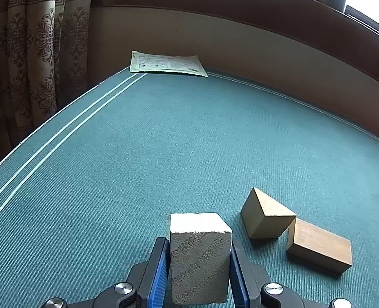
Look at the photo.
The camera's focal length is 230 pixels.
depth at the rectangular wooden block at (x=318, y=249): 15 centimetres
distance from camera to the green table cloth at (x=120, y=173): 20 centimetres
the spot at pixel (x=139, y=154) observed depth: 22 centimetres
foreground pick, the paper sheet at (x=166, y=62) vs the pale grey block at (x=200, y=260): the pale grey block
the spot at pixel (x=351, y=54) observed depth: 42 centimetres
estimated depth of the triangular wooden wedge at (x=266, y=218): 15 centimetres
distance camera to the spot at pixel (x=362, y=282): 14 centimetres
